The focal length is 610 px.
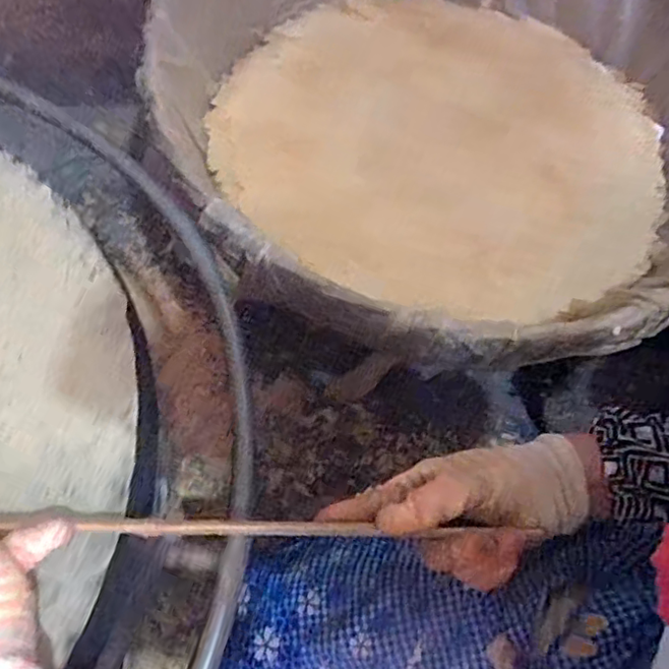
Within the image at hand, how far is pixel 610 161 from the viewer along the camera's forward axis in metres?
0.902

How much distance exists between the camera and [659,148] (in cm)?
90.3

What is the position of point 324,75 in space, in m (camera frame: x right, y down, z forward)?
(-0.016, -0.369, 0.886)

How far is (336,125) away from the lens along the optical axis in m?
0.860

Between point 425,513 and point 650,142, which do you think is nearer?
point 425,513

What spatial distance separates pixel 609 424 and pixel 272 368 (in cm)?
68.4

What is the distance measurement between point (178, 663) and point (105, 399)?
1.895 feet

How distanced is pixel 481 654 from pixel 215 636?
0.187m

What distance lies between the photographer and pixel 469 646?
43.5 centimetres

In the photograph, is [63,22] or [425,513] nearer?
[425,513]

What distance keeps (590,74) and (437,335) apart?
62.5 centimetres

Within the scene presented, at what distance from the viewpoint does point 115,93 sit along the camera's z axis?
1192mm

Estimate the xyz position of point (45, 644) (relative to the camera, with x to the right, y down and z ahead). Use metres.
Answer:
(-0.180, 0.193, 0.364)

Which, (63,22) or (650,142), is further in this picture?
(63,22)

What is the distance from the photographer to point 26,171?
514 mm

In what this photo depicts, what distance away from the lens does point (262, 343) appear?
3.360 feet

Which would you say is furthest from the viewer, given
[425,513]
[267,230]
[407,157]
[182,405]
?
[182,405]

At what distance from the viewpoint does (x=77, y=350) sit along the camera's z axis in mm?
452

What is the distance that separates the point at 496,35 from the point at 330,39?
0.282 meters

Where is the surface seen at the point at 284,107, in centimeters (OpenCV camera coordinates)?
(-7.1, -31.0, 84.2)

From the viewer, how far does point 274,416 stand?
3.229ft

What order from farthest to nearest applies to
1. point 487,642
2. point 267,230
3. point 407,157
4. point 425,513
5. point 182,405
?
point 182,405 > point 407,157 > point 267,230 > point 487,642 > point 425,513

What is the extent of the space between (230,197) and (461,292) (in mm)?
314
